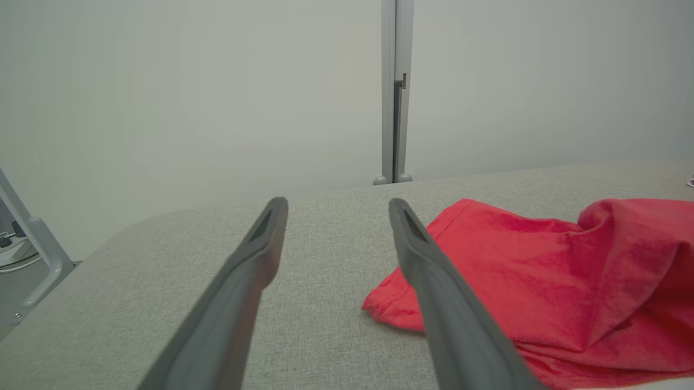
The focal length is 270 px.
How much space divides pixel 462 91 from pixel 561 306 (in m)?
0.573

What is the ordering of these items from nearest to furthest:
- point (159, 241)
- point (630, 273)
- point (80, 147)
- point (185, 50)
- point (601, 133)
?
point (630, 273) < point (159, 241) < point (185, 50) < point (80, 147) < point (601, 133)

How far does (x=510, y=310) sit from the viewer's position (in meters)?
0.193

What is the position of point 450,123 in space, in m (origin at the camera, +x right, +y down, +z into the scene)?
(0.270, -0.168, 0.678)

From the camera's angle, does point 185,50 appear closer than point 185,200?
Yes

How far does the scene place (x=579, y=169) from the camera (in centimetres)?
44.1

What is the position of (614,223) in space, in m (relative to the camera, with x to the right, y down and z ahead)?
(0.201, 0.026, 0.189)

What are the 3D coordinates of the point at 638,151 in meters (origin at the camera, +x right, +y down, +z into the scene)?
(0.902, -0.113, 0.766)

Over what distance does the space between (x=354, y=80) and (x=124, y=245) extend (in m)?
0.529

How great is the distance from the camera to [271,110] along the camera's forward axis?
62.2 centimetres

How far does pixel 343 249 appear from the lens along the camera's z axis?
0.967ft

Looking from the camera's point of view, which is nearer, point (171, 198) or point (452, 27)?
point (452, 27)

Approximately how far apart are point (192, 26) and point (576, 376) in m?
0.744

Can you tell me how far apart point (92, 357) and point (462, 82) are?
0.763m

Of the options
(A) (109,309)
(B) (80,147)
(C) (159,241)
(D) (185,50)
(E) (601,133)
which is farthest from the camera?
(E) (601,133)

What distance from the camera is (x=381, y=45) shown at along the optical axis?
58.0cm

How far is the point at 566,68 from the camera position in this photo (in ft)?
2.074

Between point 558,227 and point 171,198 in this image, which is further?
point 171,198

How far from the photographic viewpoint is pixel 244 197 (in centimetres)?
72.3

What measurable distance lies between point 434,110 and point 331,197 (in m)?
0.404

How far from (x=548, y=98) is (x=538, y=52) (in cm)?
12.7

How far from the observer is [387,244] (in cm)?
29.6

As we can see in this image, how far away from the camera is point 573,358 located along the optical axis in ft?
0.545
